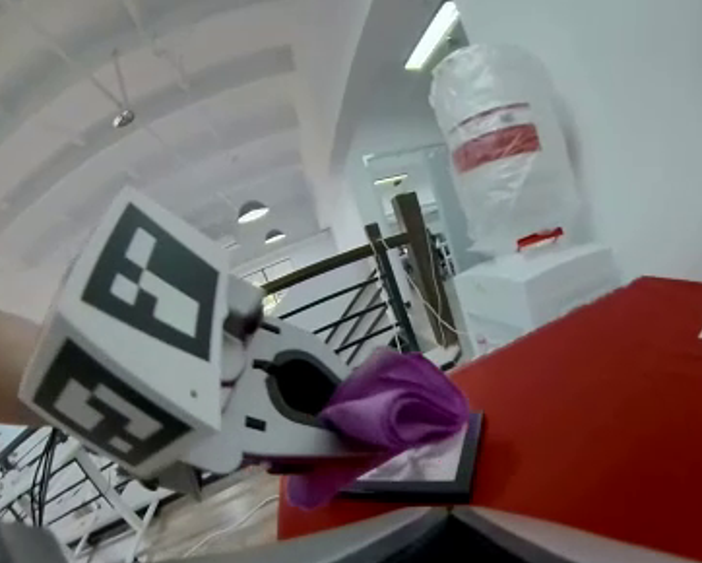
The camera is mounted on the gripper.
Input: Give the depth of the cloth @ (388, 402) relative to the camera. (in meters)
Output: roughly 0.150 m
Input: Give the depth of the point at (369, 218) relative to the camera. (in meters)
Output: roughly 4.133 m
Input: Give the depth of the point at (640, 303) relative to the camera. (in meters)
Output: roughly 0.354 m
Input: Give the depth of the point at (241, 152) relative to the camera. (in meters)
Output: roughly 4.803 m
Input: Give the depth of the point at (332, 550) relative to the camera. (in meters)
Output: roughly 0.059 m
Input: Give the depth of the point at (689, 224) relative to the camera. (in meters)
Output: roughly 0.335 m
